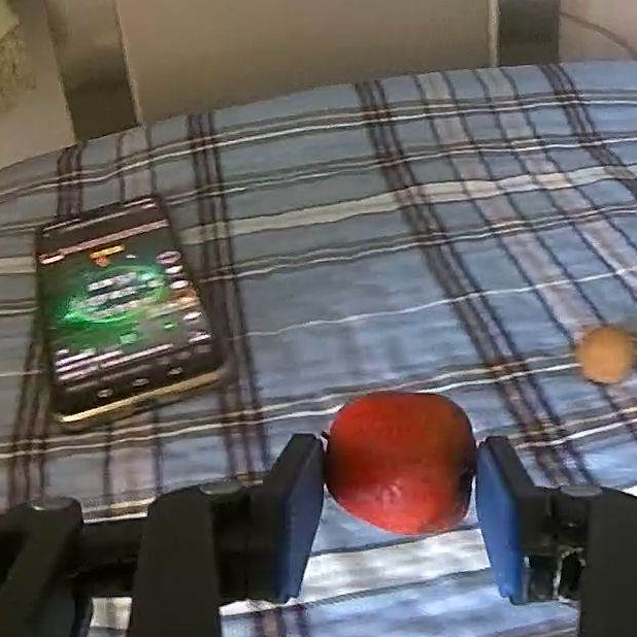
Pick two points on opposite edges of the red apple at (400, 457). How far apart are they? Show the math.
Physical span ≈ 2.9 cm
Endpoints: (398, 534), (403, 391)
Span in the image = sqrt((403 - 398)^2 + (534 - 391)^2) = 143 px
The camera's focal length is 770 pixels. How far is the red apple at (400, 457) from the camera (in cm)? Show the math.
Depth = focal length * physical span / span in the image = 770 * 2.9 / 143 = 15.6 cm
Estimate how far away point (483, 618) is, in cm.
21.9
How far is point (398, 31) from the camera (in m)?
0.589
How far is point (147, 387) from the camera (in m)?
0.299
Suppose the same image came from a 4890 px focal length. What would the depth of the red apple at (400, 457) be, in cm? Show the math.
Depth = focal length * physical span / span in the image = 4890 * 2.9 / 143 = 99.2 cm
